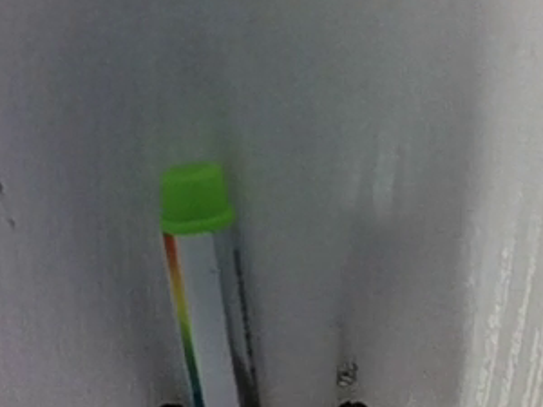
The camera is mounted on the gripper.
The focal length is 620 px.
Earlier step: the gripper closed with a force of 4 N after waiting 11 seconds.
What distance is the point at [93, 199] from the camera at? I need it in centimetres. Roughly is fine.

9 cm

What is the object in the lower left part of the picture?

It looks like a marker pen.

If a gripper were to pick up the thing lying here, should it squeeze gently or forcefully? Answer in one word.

Gently

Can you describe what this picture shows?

A white marker with a bright green cap and a rainbow-coloured stripe lies on a plain grey surface, seen from close up.

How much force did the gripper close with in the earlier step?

4 N

From this vantage point, how far off is the point at [476, 189]? I need it in centimetres. Roughly is fine.

9 cm

